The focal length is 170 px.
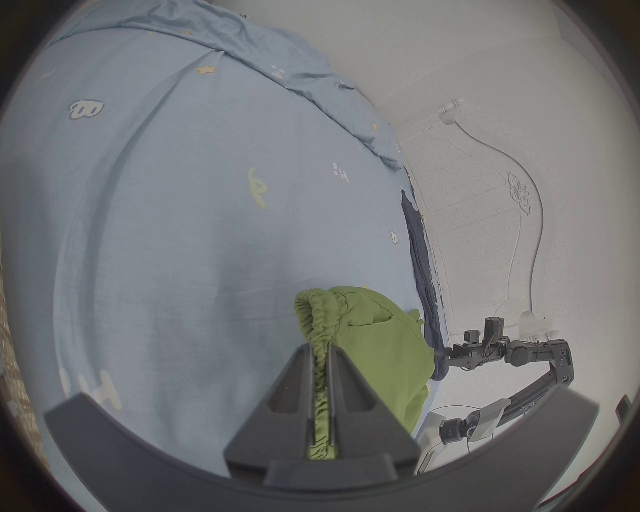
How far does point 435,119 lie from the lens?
0.798 meters

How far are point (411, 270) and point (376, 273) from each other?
0.238 meters

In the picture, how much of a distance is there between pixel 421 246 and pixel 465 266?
355 millimetres

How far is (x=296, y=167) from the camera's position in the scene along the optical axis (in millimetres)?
230

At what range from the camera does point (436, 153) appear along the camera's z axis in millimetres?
813

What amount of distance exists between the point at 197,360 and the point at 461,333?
103.6 centimetres

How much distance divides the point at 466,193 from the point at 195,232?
3.563 ft

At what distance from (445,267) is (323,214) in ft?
2.774

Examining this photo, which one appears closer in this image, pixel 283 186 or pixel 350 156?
pixel 283 186

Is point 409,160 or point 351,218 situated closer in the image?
point 351,218

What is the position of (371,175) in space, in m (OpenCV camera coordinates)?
(0.146, -0.228, 0.451)

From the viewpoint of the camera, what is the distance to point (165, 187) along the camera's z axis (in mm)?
107

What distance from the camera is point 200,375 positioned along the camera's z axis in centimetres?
9.3

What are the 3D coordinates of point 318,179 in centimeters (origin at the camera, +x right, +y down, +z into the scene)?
(-0.2, -12.2, 26.1)

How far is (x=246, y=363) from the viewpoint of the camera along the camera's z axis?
0.120m

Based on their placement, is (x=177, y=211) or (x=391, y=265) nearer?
(x=177, y=211)

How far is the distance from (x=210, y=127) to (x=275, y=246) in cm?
15.8

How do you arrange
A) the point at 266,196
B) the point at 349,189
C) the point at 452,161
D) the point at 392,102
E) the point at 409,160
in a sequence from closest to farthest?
1. the point at 266,196
2. the point at 349,189
3. the point at 452,161
4. the point at 409,160
5. the point at 392,102

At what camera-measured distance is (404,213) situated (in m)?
0.580

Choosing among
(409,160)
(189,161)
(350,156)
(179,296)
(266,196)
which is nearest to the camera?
(179,296)

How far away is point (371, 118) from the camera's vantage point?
0.488 metres

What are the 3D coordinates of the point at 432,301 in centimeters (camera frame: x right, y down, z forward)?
(39.2, 15.8, 52.7)

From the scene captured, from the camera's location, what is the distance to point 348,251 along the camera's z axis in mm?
264
